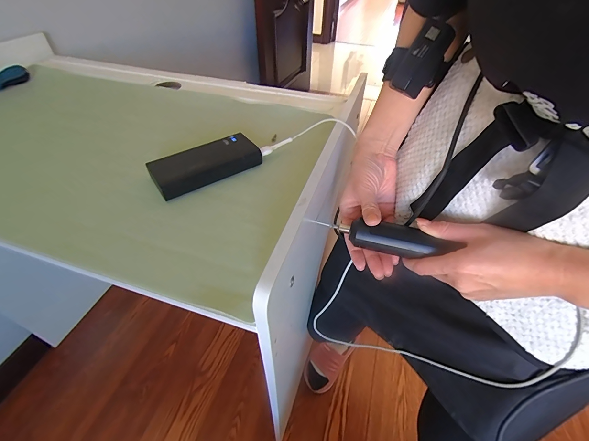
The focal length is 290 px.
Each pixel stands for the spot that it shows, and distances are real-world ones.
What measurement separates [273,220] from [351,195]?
10.1 cm

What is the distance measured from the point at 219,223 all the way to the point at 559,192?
318 millimetres

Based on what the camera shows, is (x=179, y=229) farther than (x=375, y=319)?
No

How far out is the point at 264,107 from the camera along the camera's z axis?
0.54m

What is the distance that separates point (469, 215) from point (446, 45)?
0.577 feet

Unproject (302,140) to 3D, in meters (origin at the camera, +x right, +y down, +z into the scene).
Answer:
(0.013, -0.122, 0.435)

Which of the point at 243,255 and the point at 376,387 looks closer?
the point at 243,255

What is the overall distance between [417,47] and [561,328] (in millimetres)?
311

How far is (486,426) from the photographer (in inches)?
13.45

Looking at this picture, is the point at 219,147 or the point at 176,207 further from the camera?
the point at 219,147

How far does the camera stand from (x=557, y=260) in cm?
23.8

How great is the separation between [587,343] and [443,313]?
0.13 metres

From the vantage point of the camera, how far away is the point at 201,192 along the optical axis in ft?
1.23

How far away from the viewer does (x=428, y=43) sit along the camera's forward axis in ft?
0.93

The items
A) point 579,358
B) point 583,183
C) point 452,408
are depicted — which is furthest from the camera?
point 452,408

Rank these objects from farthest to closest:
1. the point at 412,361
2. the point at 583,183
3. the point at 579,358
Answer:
the point at 412,361 → the point at 579,358 → the point at 583,183

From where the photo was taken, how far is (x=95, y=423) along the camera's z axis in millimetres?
811

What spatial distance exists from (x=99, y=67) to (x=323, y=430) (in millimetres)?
1099

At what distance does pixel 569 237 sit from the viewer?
9.43 inches

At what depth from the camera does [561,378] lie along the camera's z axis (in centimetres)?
28.3

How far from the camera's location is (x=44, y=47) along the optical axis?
0.73 m

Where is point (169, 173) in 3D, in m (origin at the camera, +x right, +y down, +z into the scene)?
(-0.158, -0.060, 0.360)

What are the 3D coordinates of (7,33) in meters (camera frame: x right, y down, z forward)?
(-0.609, -0.397, 0.606)
